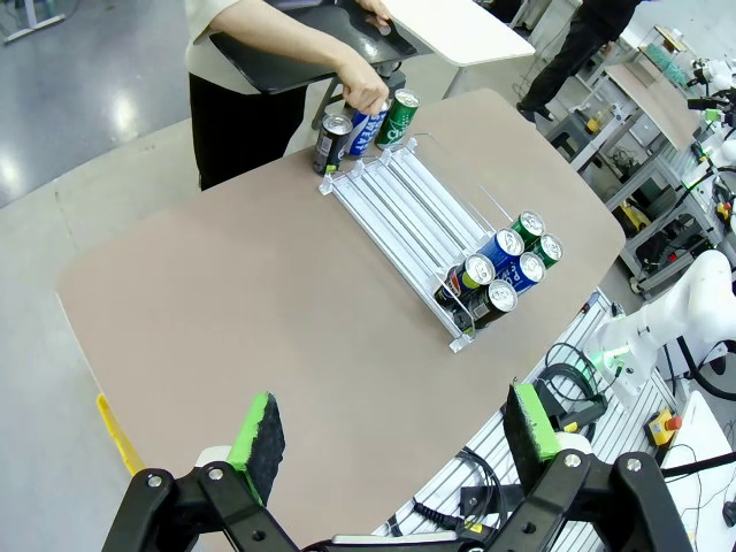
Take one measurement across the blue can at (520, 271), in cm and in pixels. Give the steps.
Real size ≈ 4.7 cm
Edge pixels: (514, 261), (531, 286)
Apparent size = √((531 - 514)² + (286 - 261)²) = 30 px
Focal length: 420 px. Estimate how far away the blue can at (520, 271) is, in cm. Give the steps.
Depth = focal length · real size / apparent size = 420 · 4.7 / 30 = 65.8 cm
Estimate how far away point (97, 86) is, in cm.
178.1
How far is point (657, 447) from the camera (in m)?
0.892
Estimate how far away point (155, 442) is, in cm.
48.4
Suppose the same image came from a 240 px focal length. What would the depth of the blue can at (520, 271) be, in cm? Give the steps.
Depth = focal length · real size / apparent size = 240 · 4.7 / 30 = 37.6 cm
